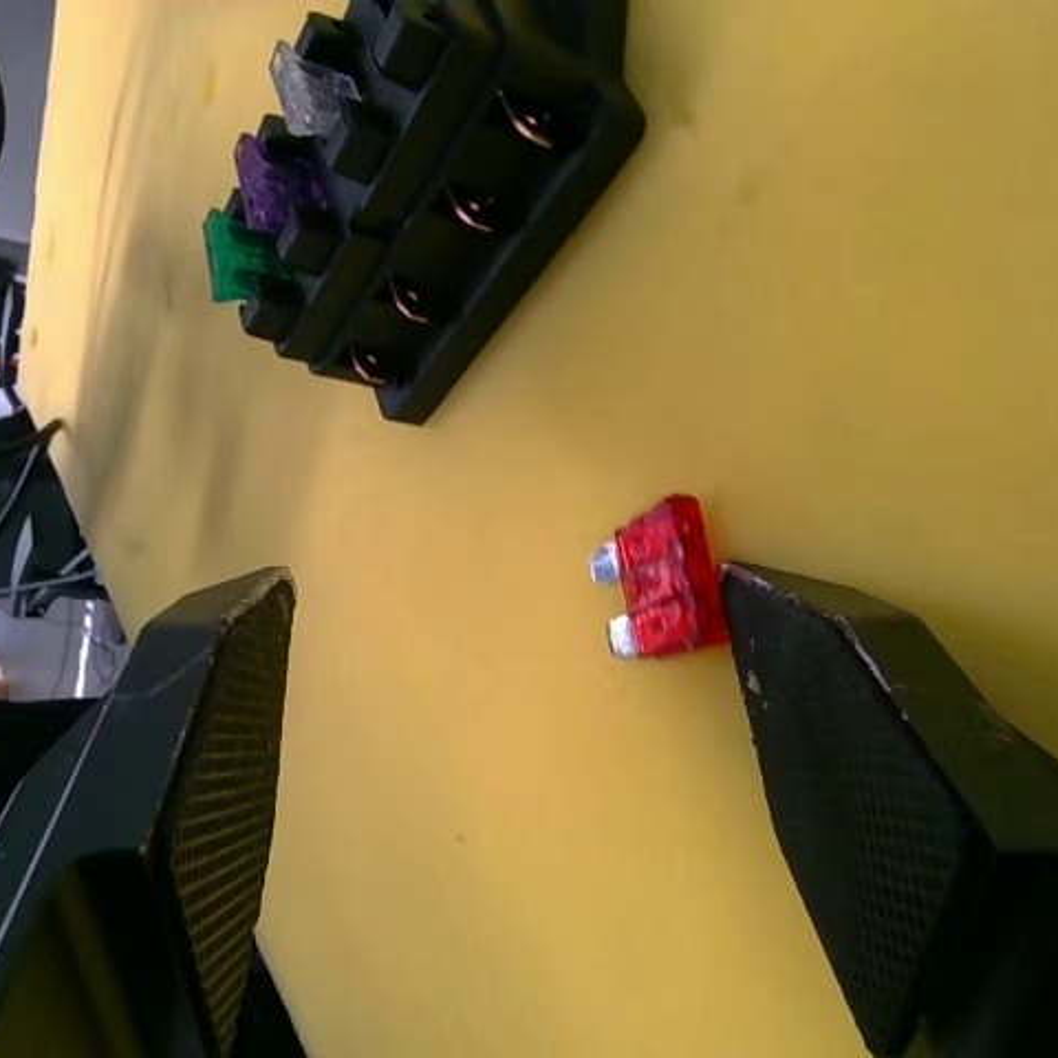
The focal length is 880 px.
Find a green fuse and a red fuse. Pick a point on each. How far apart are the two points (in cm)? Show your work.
Green fuse: at (239, 254), depth: about 14.2 cm
Red fuse: at (662, 578), depth: about 10.5 cm
Difference across the image: about 7.8 cm
Depth difference = 14.2 - 10.5 = 3.7 cm
Distance = sqrt(difference across the image^2 + depth difference^2) = sqrt(7.8^2 + 3.7^2) = 8.6 cm
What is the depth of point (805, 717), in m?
0.082
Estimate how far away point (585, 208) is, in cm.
12.8
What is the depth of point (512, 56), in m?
0.112
